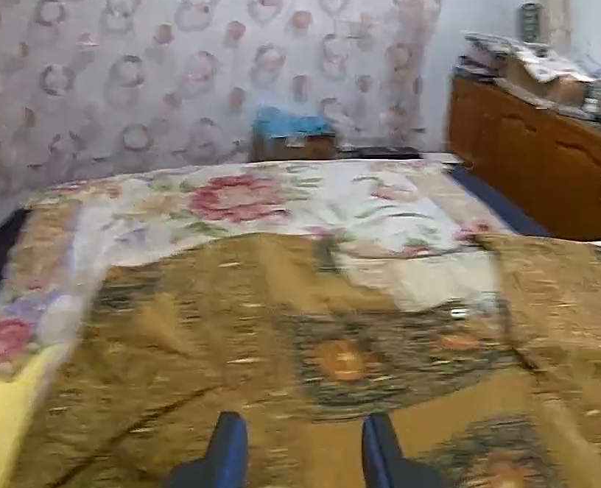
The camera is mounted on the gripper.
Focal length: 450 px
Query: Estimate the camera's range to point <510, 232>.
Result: 114.4 centimetres.
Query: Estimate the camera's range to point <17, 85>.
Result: 162.6 centimetres.
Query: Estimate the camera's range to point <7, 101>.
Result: 163.9 centimetres.
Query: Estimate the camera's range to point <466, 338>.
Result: 33.0 centimetres.
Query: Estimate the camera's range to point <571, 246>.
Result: 48.5 centimetres.
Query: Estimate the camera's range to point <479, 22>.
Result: 208.9 centimetres.
